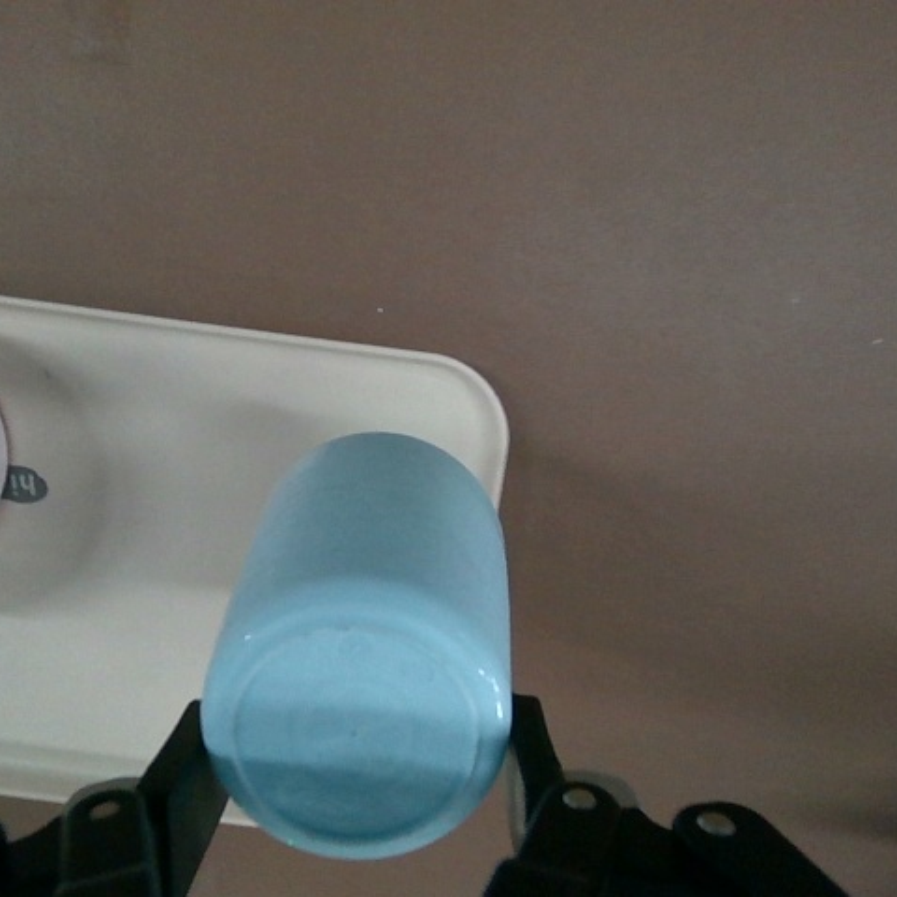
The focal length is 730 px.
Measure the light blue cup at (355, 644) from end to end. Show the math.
True span ≈ 10.0 cm
Endpoints: (355, 436), (355, 858)
Span in the image = 858 - 436 = 422 px
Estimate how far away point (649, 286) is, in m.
0.282
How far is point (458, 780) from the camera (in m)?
0.129
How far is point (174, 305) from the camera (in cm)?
28.5
